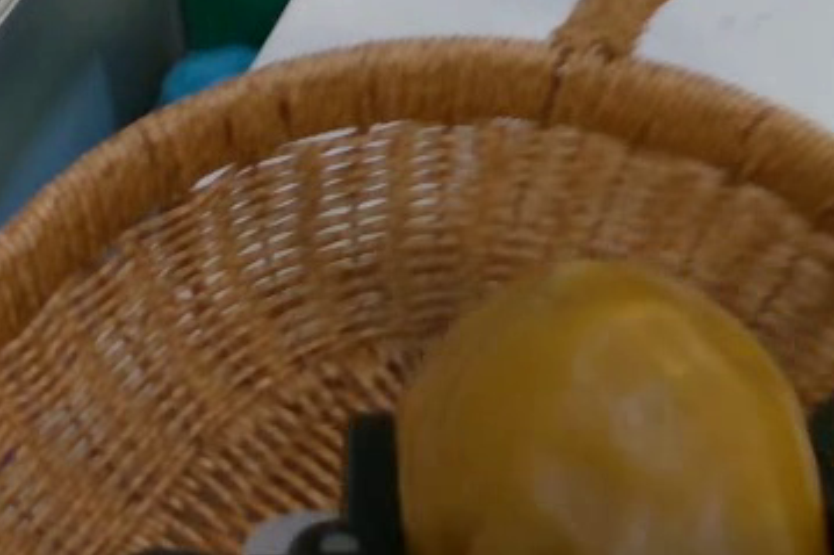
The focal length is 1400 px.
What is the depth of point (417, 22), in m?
0.480
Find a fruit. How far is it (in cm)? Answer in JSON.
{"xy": [614, 498], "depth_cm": 13.9}
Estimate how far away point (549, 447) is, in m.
0.143
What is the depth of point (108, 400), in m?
0.349
